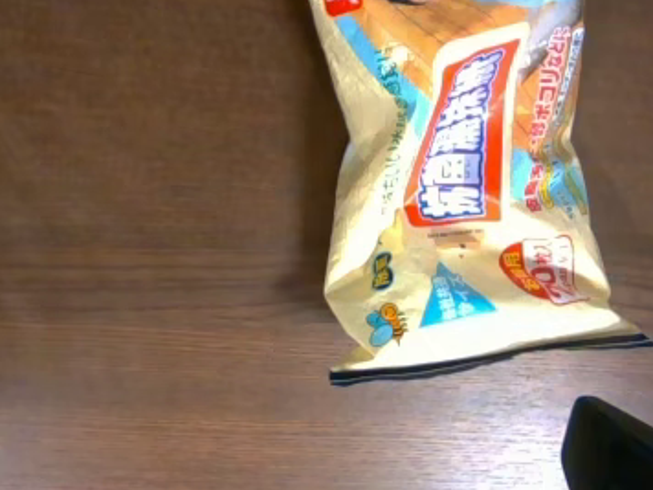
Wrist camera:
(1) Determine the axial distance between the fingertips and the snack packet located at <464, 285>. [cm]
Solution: roughly 14.8 cm
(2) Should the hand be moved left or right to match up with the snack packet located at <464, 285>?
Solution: right
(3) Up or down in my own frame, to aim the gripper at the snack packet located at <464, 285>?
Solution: down
